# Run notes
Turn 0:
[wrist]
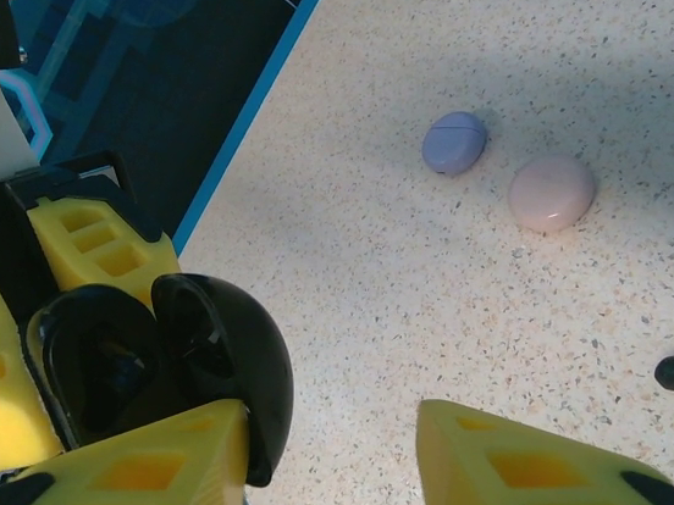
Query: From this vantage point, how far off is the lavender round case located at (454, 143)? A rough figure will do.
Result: about 35 centimetres
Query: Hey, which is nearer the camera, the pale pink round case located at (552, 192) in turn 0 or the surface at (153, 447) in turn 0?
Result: the surface at (153, 447) in turn 0
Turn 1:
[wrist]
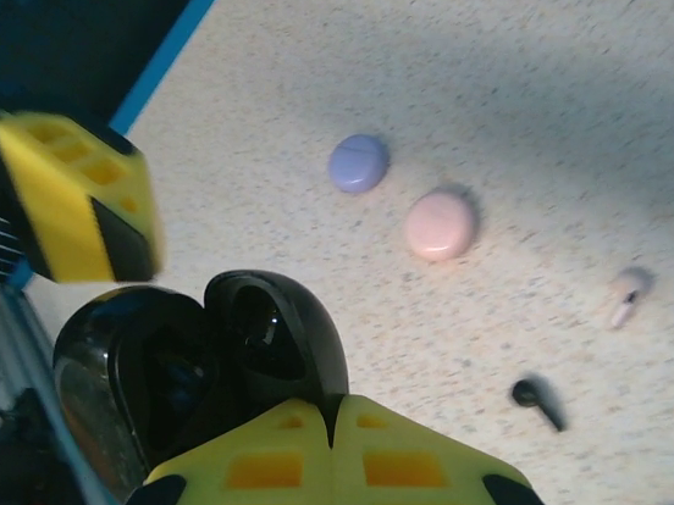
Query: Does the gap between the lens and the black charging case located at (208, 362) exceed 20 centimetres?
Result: no
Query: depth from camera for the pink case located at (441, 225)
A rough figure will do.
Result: about 32 centimetres
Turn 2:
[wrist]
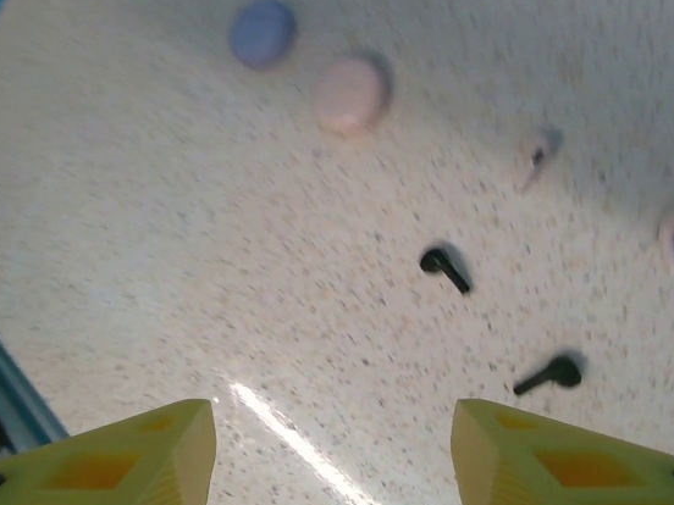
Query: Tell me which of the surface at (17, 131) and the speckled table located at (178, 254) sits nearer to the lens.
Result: the speckled table located at (178, 254)
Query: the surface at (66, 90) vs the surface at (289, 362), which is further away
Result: the surface at (66, 90)
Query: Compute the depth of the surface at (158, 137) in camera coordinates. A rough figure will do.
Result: about 38 centimetres
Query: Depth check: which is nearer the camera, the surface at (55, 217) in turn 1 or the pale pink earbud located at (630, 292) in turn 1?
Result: the surface at (55, 217) in turn 1
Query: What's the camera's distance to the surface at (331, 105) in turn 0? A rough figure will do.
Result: about 52 centimetres
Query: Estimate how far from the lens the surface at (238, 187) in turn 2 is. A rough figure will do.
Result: about 34 centimetres
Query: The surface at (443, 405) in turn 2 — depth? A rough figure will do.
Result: about 26 centimetres
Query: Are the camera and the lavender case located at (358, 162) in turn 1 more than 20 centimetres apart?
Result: yes
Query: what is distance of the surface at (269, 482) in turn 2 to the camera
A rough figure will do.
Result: about 29 centimetres
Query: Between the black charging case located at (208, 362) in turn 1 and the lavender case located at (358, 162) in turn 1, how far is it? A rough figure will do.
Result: about 30 centimetres
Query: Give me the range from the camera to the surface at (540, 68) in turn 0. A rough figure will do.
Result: about 34 centimetres
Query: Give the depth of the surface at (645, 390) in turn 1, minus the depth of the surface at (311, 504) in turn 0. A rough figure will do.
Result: -10 centimetres
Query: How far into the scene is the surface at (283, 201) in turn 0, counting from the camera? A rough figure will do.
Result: about 52 centimetres
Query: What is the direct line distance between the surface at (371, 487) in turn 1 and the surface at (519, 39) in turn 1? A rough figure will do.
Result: about 38 centimetres
